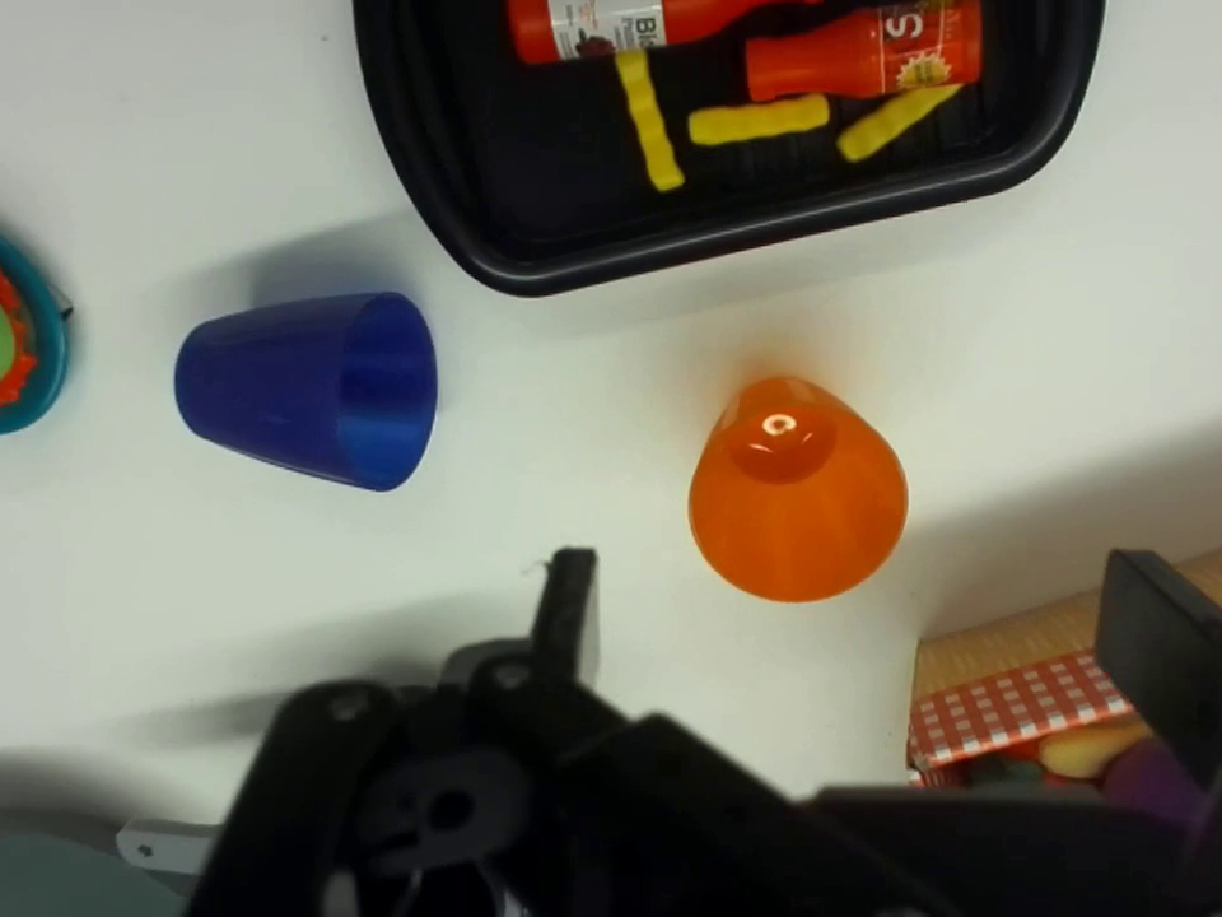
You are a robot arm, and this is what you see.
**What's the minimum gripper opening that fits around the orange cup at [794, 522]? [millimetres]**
That'd be about 80 millimetres.

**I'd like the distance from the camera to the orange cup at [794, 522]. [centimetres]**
That's 35.3 centimetres.

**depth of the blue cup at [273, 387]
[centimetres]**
Depth: 34.2 centimetres.

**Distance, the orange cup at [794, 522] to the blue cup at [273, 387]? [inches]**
They're about 7.8 inches apart.

